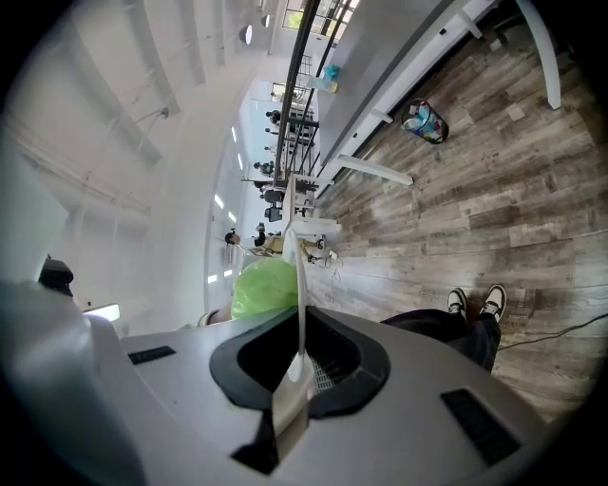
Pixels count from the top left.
Q: Say which is nearer to the lens: the surface at <355, 261> or the surface at <220, 148>.
A: The surface at <355, 261>
Q: Where along the depth axis is the surface at <199, 242>, counting from the camera?
A: Approx. 2.35 metres
Q: Say which is nearer to the lens: the surface at <332, 303> or the surface at <207, 223>.
A: The surface at <332, 303>
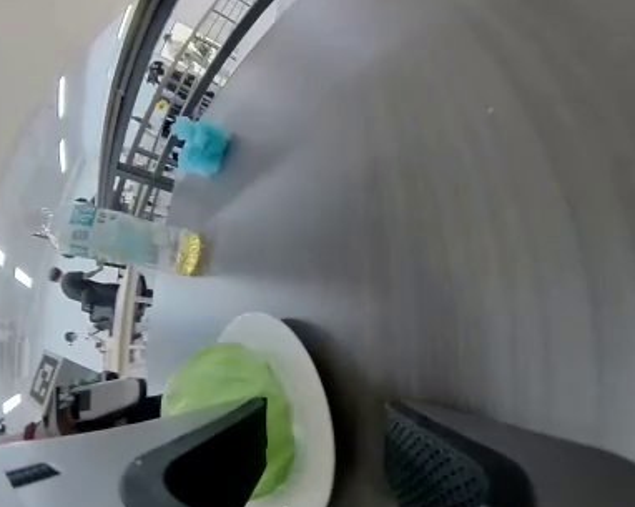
Q: Say which is nearer to the lens: the surface at <501, 90> or the surface at <278, 246>.
A: The surface at <501, 90>
Q: Where along the depth axis is the surface at <414, 316>, counting from the camera?
A: Approx. 0.10 metres
Q: Say which is nearer to the lens: the surface at <281, 221> or the surface at <419, 319>.
A: The surface at <419, 319>
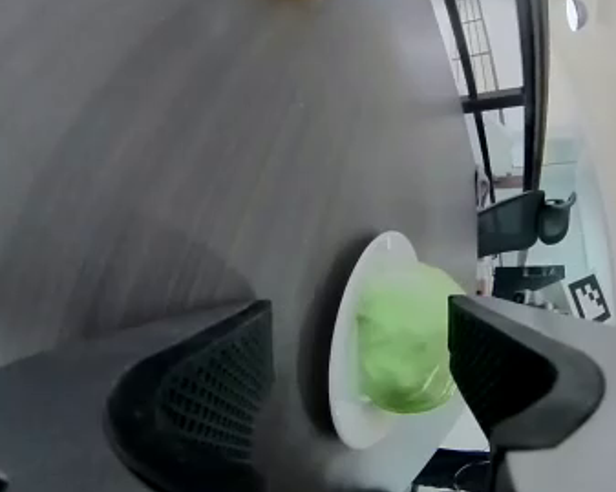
Q: Say which is nearer to the lens: the surface at <353, 361> or the surface at <265, 337>.
A: The surface at <265, 337>
Q: Where along the depth axis is the surface at <165, 310>, counting from the camera?
A: Approx. 0.08 metres
Q: Say which is nearer to the lens: the surface at <291, 110> or the surface at <174, 238>.
A: The surface at <174, 238>
